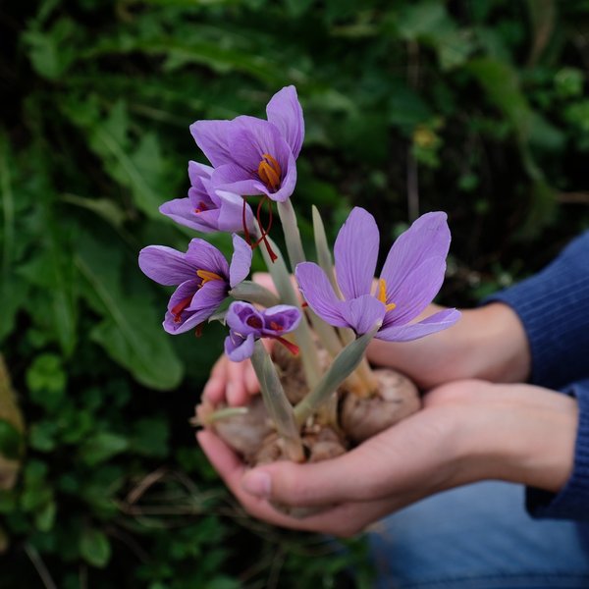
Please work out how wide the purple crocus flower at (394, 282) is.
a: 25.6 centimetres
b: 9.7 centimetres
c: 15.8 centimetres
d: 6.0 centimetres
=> d
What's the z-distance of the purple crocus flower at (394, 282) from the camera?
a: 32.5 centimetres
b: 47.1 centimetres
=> b
